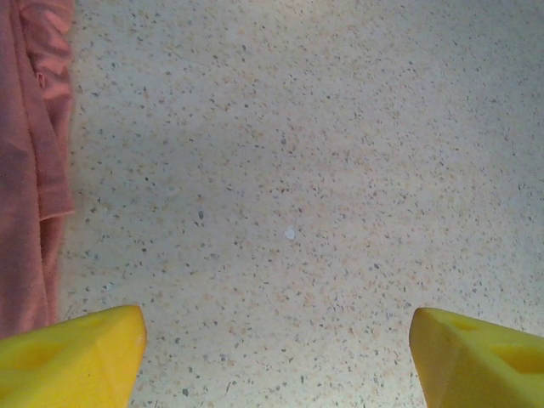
Prompt: Does pointing the jaws straight at the red cloth at (x=36, y=95) require an upward or a downward shift in the gripper camera image?
Response: up

Prompt: how much left or right till im lined up with the red cloth at (x=36, y=95)
Response: left 13.6 cm

Prompt: How far forward until the jaws are level with the red cloth at (x=36, y=95)?
Response: 12.3 cm

